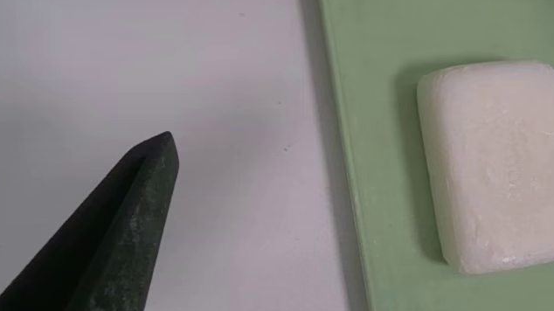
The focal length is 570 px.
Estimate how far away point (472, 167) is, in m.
0.23
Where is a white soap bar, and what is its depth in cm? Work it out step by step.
Position in the image: (495, 112)
Edges: (487, 63), (520, 267)
Span in the image = sqrt((520 - 487)**2 + (267 - 63)**2) = 207 px
Actual span ~ 8.5 cm
Distance from the camera = focal length * actual span / span in the image = 570 * 8.5 / 207 = 23.4 cm
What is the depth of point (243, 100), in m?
0.24
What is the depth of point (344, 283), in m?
0.24
